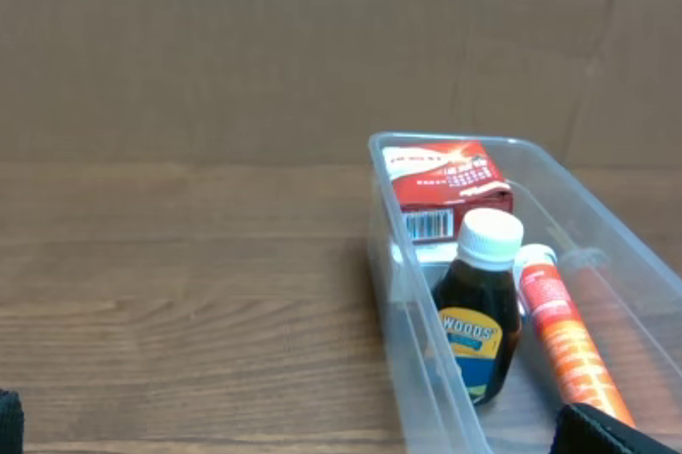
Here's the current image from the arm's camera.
To line up with the bottle located at (x=481, y=306), the gripper must shift right.
The lateral move that lines the hand up with the box located at (x=452, y=188) is ten centimetres right.
In the left-right direction, the tube located at (x=575, y=345) is displaced from the claw by sixteen centimetres right.
The forward distance from the fingertips along the approach axis to the tube located at (x=575, y=345) is eighteen centimetres.
Measured along the approach axis, the fingertips are short of the bottle located at (x=481, y=306) by seventeen centimetres.
Ignoring sideways offset, the box located at (x=452, y=188) is ahead of the fingertips along the gripper's axis by twenty-five centimetres.
